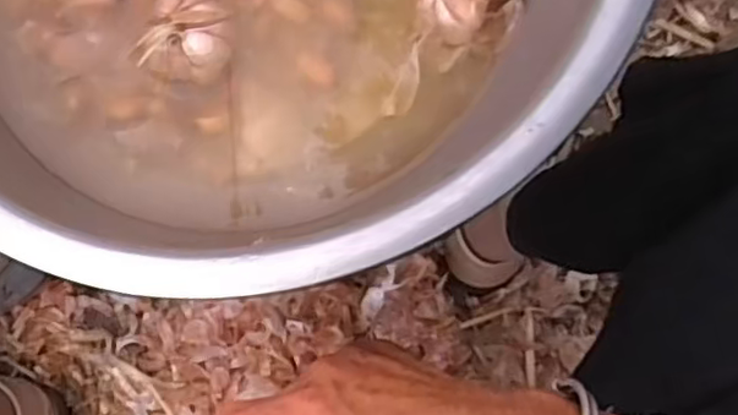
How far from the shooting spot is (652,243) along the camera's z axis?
412 mm

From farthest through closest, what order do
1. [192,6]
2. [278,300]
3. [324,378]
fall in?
1. [278,300]
2. [192,6]
3. [324,378]

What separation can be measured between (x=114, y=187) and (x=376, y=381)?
0.195 metres

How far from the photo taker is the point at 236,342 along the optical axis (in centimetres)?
68.8

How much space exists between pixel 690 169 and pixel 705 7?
459 millimetres

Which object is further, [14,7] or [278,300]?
[278,300]

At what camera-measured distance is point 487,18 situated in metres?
0.423

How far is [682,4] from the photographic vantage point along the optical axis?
82.2 centimetres

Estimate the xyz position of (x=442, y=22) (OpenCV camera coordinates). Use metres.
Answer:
(0.035, -0.096, 0.420)

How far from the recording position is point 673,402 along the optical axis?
0.367 metres

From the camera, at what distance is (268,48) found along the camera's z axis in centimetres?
43.6

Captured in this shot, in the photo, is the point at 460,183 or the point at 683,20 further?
the point at 683,20

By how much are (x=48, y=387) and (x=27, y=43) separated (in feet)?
1.501

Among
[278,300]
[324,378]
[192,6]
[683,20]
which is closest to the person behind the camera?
[324,378]

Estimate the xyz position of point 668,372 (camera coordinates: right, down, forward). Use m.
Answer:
(0.137, 0.079, 0.375)

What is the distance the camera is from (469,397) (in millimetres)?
301

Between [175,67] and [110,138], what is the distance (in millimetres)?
54

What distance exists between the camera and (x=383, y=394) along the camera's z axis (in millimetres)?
295

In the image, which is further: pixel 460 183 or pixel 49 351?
pixel 49 351

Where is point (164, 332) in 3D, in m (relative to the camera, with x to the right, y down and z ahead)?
(-0.212, 0.129, 0.747)

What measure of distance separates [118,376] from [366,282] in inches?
11.06

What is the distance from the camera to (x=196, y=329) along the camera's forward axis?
70.4 cm

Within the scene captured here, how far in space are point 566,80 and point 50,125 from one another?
0.270 metres
